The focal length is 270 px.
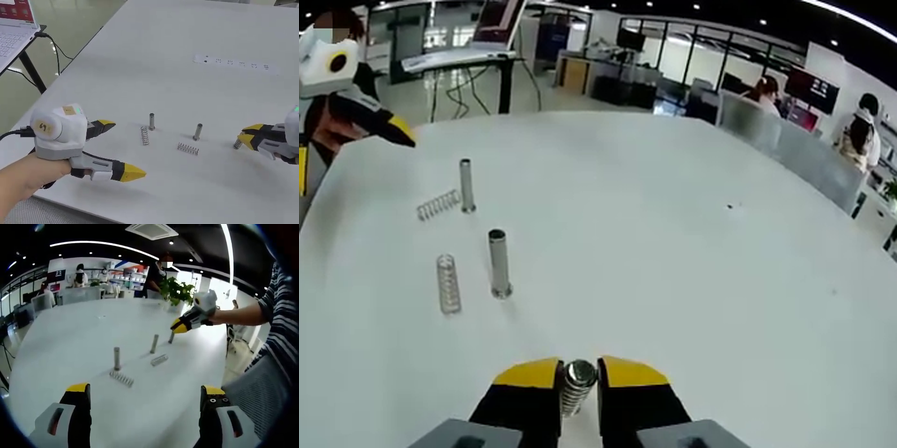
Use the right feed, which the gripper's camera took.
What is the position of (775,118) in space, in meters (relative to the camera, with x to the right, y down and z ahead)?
(0.698, -0.419, 0.851)

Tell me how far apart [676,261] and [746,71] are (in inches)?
213.21

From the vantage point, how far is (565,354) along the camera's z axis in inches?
6.55

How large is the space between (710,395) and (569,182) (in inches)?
11.51

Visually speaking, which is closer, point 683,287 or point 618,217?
point 683,287

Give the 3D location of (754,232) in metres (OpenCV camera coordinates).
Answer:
(0.228, 0.009, 0.353)

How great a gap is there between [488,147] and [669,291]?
35.9cm

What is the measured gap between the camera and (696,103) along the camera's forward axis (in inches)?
158.38

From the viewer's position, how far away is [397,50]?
10.397 ft

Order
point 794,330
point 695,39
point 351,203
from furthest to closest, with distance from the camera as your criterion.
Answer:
point 695,39 > point 351,203 > point 794,330

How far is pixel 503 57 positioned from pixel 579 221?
1.575ft

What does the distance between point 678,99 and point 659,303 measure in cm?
536.4

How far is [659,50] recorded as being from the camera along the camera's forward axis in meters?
4.73

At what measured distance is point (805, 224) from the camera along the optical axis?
0.44 metres

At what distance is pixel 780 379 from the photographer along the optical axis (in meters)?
0.17

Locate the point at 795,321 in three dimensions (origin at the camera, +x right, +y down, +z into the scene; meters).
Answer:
(0.216, 0.097, 0.225)

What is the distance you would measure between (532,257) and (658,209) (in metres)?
0.18

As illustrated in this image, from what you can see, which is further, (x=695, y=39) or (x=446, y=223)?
(x=695, y=39)

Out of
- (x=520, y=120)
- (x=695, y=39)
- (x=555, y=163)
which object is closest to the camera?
(x=555, y=163)

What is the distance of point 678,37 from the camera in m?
4.42

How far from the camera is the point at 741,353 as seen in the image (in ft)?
0.61

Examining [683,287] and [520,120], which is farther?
[520,120]

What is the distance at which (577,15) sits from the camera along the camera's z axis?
14.505 ft
